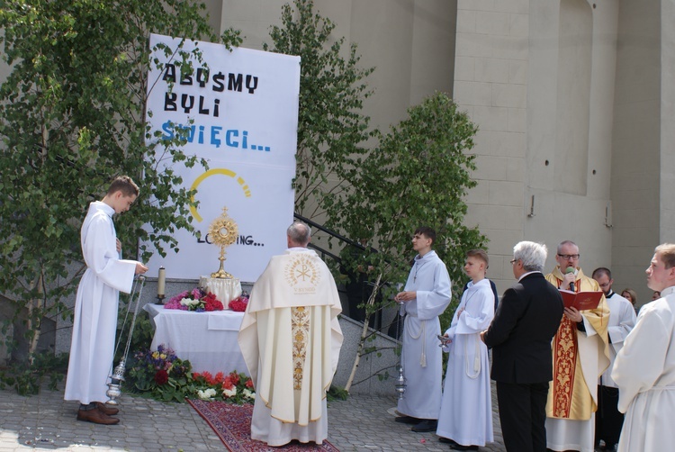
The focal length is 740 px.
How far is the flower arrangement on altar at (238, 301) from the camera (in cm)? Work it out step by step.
Edge pixels: (229, 302), (248, 302)
Real size ≈ 19.6 cm
Size in pixels = 248 − 229 = 19 px
Distance = focal length × real size ÷ size in pixels = 740 × 19.6 ÷ 19 = 763.4 cm
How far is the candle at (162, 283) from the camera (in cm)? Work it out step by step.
Edge pixels: (162, 266), (160, 299)
Real size ≈ 33.6 cm
Size in pixels = √((162 − 160)² + (299 − 266)²) = 33 px
Distance = focal length × real size ÷ size in pixels = 740 × 33.6 ÷ 33 = 753.5 cm
